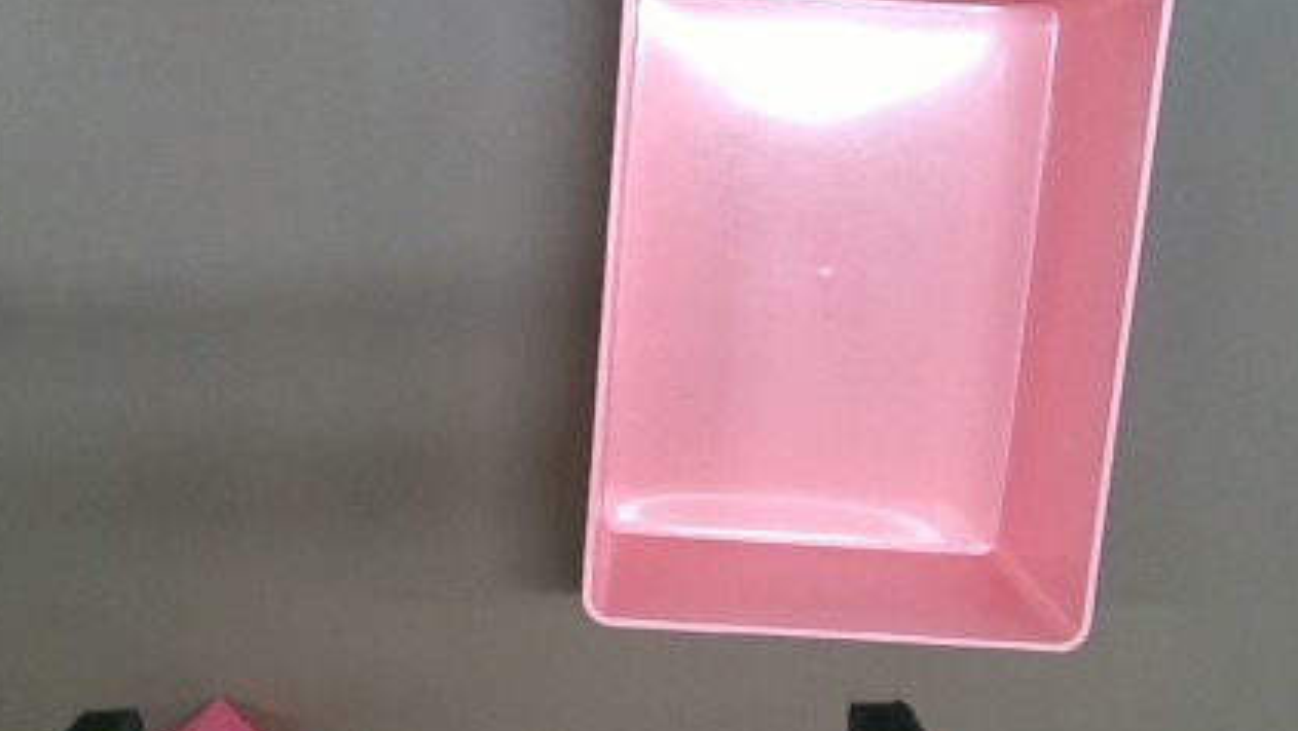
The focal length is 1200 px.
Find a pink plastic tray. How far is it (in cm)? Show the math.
Pixel: (883, 158)
Edges: (609, 272), (1128, 309)
Size in pixels = √((1128 - 609)² + (309 - 272)²) = 520 px
True size ≈ 25.7 cm
Depth = focal length · true size / size in pixels = 1200 · 25.7 / 520 = 59.3 cm
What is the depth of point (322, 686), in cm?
68.1
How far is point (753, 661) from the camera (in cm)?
67.6
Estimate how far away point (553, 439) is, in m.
0.66
